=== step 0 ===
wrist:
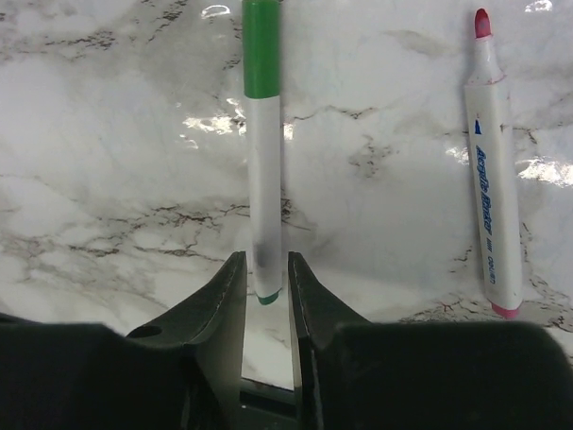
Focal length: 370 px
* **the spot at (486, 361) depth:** 3.2 cm
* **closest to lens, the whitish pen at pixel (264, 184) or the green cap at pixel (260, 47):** The green cap
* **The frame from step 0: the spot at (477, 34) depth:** 11.0 cm
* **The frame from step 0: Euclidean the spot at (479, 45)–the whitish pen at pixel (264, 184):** 8.5 cm
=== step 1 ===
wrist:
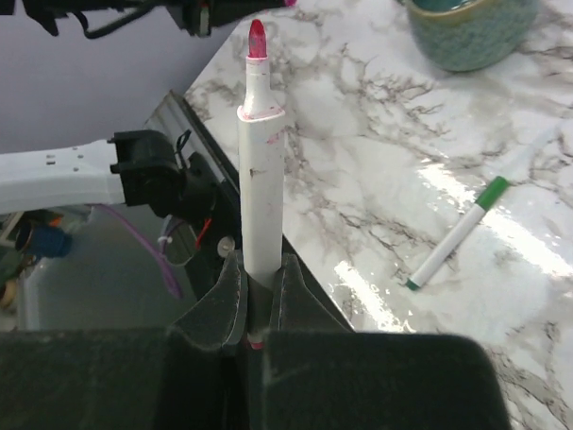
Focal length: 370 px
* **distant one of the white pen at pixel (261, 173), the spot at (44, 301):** The spot at (44, 301)
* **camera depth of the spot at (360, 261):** 37.3 cm
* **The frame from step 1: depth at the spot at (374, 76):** 43.2 cm
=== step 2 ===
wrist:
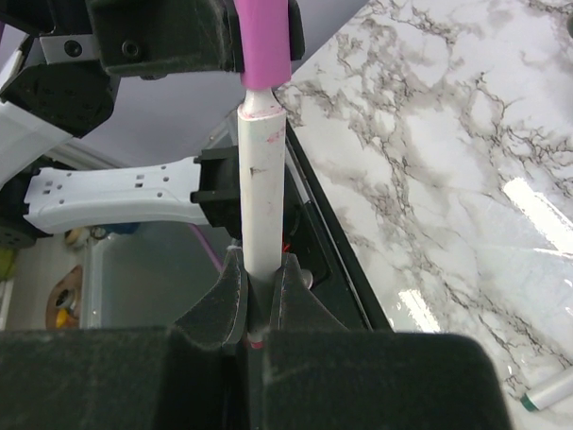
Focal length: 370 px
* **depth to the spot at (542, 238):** 31.0 cm
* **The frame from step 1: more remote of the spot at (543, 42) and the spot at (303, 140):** The spot at (303, 140)
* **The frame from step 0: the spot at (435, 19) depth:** 11.5 cm
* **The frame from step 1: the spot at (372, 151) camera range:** 40.3 cm
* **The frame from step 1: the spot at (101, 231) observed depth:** 69.3 cm
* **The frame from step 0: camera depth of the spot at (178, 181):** 16.1 cm
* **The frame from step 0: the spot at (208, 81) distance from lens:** 13.9 cm
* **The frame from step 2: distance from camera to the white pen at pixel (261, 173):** 10.0 cm
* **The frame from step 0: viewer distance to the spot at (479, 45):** 11.1 cm
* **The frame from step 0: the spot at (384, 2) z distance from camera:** 11.6 cm
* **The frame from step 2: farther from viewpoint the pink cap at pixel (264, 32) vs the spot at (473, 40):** The spot at (473, 40)
